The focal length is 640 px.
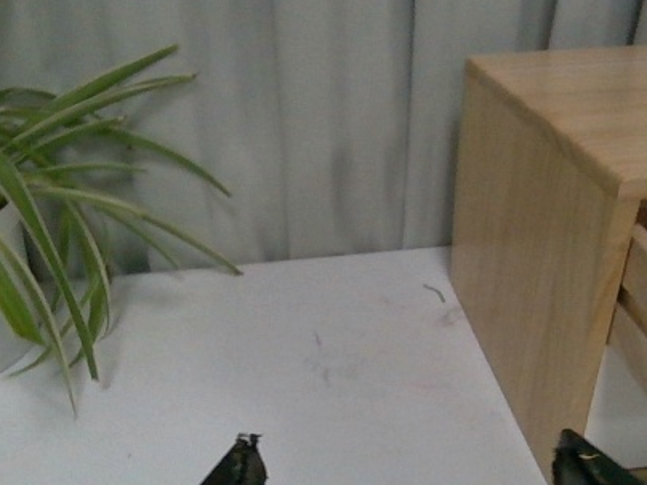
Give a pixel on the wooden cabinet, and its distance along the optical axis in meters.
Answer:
(546, 226), 0.372 meters

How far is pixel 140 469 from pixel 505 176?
0.316m

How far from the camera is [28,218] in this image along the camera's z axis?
16.55 inches

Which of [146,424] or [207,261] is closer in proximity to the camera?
[146,424]

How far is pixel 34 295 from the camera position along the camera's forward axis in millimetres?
460

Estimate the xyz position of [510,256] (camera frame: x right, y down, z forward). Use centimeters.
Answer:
(12.8, 1.0, 43.9)

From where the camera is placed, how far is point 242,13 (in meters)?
0.545

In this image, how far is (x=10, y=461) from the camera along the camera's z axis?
1.407ft

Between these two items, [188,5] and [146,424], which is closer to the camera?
[146,424]

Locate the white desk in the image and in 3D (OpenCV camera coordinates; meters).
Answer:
[348,436], at (0.017, 0.136, 0.440)

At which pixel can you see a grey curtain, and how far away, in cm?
(300, 50), 55.5 cm

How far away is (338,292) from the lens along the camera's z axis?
0.611m

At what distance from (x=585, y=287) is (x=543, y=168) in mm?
80

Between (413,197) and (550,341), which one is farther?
(413,197)

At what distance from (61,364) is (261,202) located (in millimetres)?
244

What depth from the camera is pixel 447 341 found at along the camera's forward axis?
534 mm

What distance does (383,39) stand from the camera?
1.835 feet

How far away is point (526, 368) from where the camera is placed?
0.418 meters

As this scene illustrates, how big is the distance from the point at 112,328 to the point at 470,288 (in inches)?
12.36

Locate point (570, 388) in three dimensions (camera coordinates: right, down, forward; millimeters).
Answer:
(138, 81, 347)
